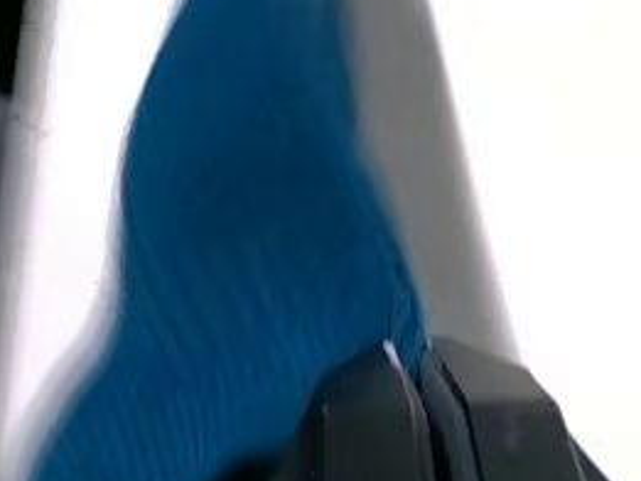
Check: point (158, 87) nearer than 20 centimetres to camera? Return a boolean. True
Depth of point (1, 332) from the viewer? Around 16.8 centimetres
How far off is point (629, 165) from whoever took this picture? Around 14.5 centimetres
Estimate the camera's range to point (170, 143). Around 13.4 centimetres
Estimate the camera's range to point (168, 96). Around 13.7 centimetres
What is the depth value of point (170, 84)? Around 13.8 centimetres
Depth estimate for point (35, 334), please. Around 16.5 centimetres
